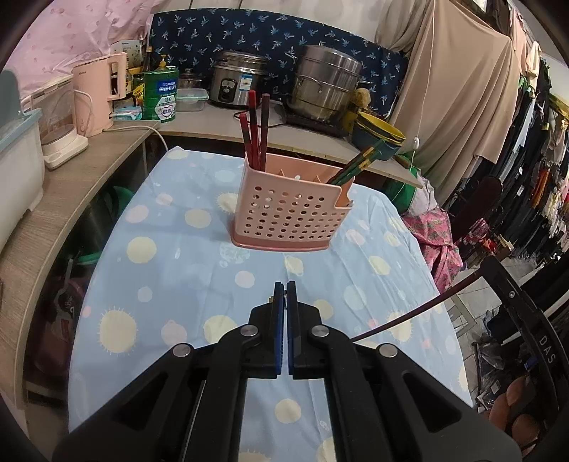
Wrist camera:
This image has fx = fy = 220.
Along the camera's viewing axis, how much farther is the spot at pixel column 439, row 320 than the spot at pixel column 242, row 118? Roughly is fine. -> 15 cm
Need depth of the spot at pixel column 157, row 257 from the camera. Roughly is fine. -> 30 cm
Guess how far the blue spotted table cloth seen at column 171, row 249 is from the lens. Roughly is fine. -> 31 cm
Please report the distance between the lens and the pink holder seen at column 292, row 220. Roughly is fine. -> 34 cm
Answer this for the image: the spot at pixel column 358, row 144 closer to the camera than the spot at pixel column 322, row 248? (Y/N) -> N
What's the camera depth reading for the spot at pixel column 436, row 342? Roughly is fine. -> 32 cm
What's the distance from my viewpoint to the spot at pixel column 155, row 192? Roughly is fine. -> 38 cm
